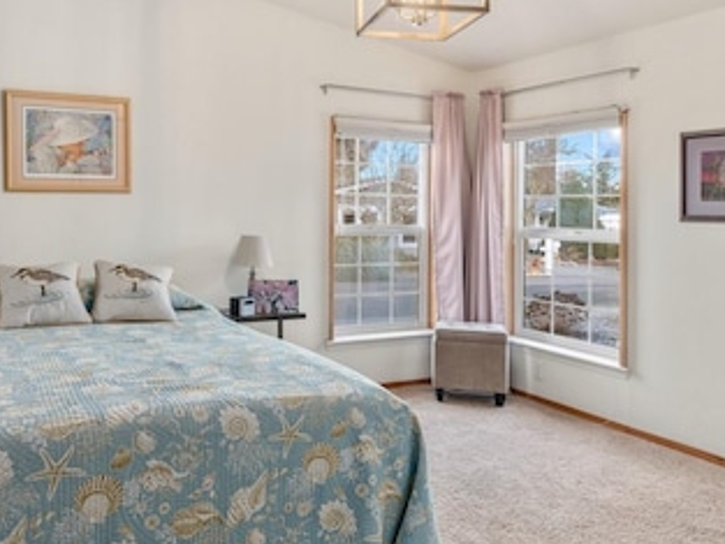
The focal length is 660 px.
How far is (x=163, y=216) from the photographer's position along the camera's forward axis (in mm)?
3824

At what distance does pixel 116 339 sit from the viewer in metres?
2.71

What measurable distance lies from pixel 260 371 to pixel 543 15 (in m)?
2.79

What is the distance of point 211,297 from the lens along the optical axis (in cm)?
402

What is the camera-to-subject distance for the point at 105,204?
11.9 feet

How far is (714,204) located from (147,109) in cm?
309

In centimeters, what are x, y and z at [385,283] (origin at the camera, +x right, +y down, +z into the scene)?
(13, 7, 481)

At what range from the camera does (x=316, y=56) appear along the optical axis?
430 cm

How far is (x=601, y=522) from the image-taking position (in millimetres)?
2946

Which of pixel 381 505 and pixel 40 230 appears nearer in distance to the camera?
pixel 381 505

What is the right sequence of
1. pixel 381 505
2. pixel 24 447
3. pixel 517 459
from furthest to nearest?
pixel 517 459
pixel 381 505
pixel 24 447

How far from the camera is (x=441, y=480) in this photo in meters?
3.25

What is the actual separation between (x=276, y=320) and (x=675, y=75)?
2.58 meters

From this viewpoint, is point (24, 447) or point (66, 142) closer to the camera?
point (24, 447)

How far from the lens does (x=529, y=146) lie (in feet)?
15.5

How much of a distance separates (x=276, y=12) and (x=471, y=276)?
224 cm

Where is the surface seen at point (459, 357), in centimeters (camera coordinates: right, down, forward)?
(59, 53, 449)

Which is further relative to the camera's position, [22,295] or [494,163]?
[494,163]

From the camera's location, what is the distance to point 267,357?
2.41 metres

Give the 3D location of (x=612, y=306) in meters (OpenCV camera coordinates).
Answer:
(1.45, 0.19, 4.27)

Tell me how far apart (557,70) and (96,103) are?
286cm

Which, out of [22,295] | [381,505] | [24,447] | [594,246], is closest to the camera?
[24,447]

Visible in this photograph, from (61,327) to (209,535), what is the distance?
1568mm
